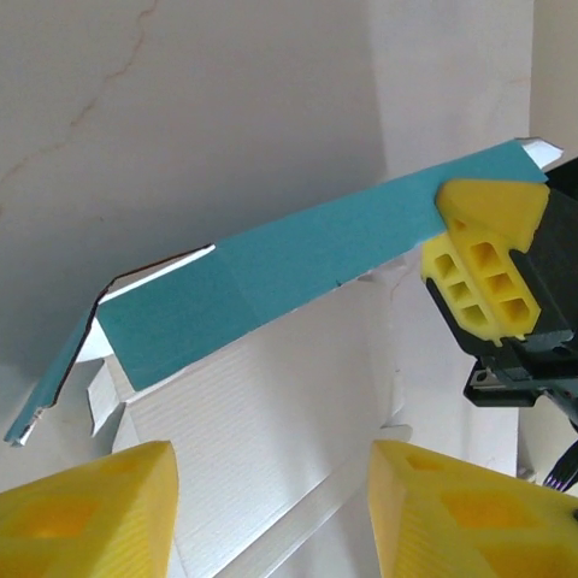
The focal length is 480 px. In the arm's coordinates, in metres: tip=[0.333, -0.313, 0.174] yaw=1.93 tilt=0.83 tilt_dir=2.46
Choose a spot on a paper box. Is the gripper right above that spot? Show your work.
Paper box: at (276, 271)
Where the gripper would land: (32, 354)
Offset right in the picture ≈ 0.036 m
Offset up in the picture ≈ 0.037 m
Picture right, in the arm's axes = (cos(yaw), sin(yaw)) = (cos(1.93), sin(1.93)) = (-0.352, 0.936)
Picture up, in the arm's axes = (-sin(yaw), cos(yaw)) = (-0.936, -0.352)
Move = offset right * picture right + offset up * picture up = 0.036 * (-0.352, 0.936) + 0.037 * (-0.936, -0.352) = (-0.047, 0.021) m
New position = tip + move = (0.333, -0.313) + (-0.047, 0.021) = (0.286, -0.292) m
Distance to move = sqrt((-0.047)^2 + 0.021^2) = 0.051 m
Lined up (within 0.02 m)? 0.051 >= 0.02, so no
